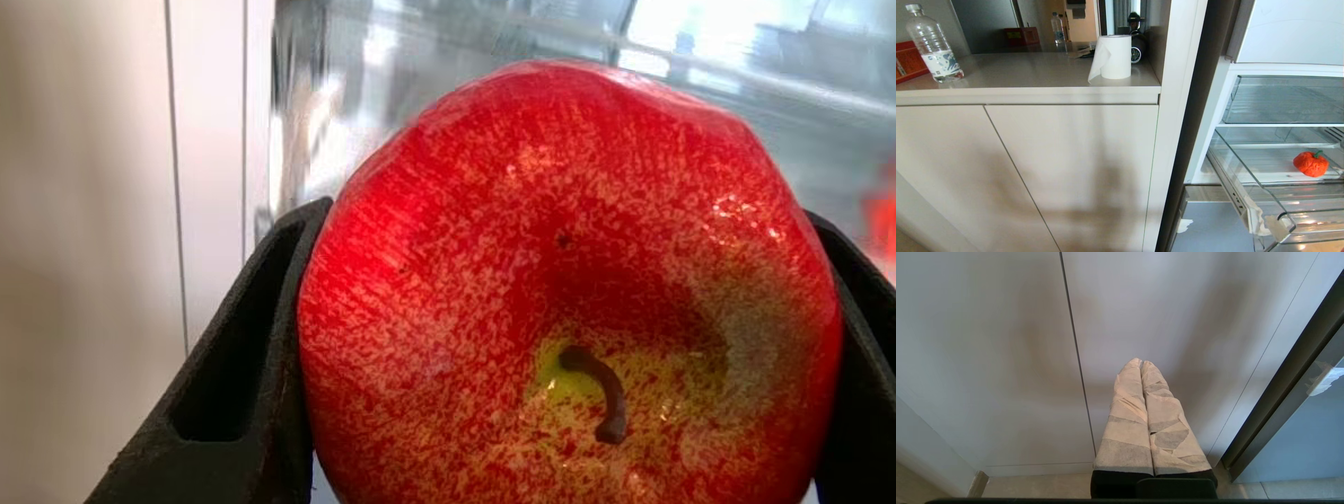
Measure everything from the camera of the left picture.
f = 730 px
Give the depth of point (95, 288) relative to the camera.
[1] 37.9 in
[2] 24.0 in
2
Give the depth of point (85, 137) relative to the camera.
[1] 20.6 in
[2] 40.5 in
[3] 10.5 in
1
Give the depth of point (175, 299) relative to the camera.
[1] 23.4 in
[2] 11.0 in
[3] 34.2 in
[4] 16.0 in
1
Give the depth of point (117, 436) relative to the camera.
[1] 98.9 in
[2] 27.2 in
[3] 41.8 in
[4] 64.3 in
2
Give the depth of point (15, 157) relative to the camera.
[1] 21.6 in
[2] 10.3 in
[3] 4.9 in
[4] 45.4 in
1
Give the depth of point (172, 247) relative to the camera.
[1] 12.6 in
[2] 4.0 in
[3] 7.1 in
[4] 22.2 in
4
